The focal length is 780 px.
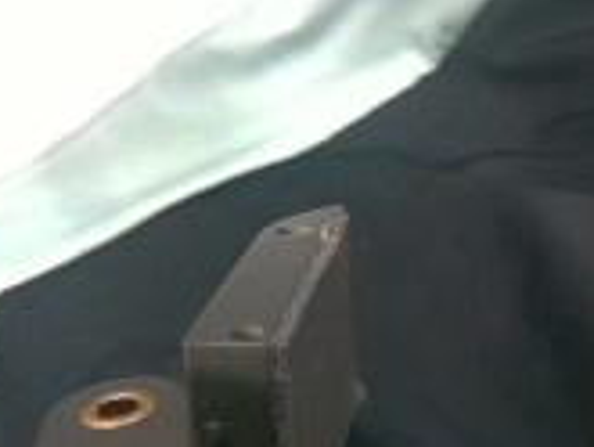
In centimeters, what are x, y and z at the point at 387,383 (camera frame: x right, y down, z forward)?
(2.2, 3.9, 19.1)

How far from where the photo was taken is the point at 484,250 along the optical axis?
0.195 m

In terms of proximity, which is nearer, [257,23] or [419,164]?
[419,164]

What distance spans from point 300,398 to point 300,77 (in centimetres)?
19.1

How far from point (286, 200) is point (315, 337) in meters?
0.146

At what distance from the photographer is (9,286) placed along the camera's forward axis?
0.267 metres

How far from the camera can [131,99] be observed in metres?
0.287

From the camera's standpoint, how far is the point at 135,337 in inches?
9.12

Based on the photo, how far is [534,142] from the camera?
203 mm

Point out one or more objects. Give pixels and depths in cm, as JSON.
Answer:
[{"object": "black fabric", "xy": [527, 376], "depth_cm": 17.5}]

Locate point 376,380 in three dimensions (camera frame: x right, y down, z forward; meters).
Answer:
(0.020, 0.039, 0.193)

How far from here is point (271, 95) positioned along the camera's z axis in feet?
0.856

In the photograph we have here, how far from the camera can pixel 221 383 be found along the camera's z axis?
77mm

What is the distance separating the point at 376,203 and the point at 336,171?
0.018 metres

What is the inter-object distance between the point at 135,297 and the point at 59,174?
0.212 ft

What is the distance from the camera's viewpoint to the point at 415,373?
7.42 inches

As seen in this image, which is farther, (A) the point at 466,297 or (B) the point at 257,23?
(B) the point at 257,23

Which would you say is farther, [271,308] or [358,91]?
[358,91]
